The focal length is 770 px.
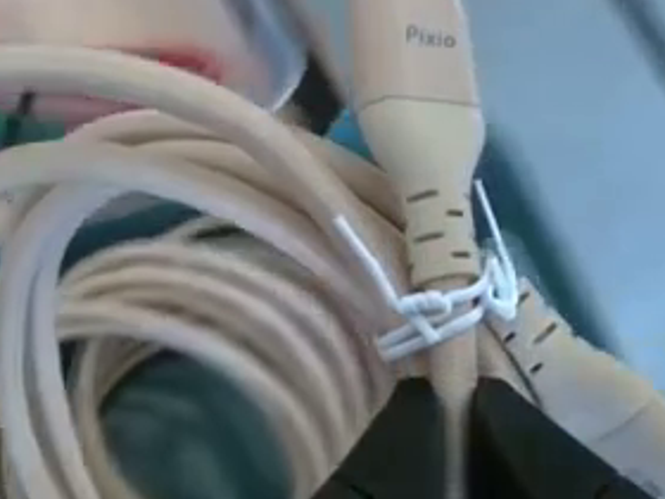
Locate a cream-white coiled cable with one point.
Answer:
[79, 286]

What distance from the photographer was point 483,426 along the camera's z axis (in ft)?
0.29

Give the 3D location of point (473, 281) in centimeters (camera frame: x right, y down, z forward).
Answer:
(1.9, 0.4, 10.4)

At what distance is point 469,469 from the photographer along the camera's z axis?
0.09m

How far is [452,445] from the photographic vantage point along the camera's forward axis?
0.307ft

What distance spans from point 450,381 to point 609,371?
0.03m

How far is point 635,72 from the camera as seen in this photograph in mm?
1519

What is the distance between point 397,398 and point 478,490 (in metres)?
0.01

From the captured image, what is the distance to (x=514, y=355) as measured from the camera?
110mm

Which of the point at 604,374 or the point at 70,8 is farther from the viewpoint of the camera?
the point at 70,8

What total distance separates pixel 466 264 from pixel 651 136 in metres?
1.52

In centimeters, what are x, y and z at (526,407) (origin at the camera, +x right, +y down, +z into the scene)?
(2.4, 2.0, 9.4)

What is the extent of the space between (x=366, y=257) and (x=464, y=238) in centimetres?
1.4

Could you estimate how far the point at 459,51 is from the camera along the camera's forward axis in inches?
4.60

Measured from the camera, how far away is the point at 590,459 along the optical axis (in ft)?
0.26

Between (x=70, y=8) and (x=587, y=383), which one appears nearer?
(x=587, y=383)

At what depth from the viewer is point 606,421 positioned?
0.11 metres
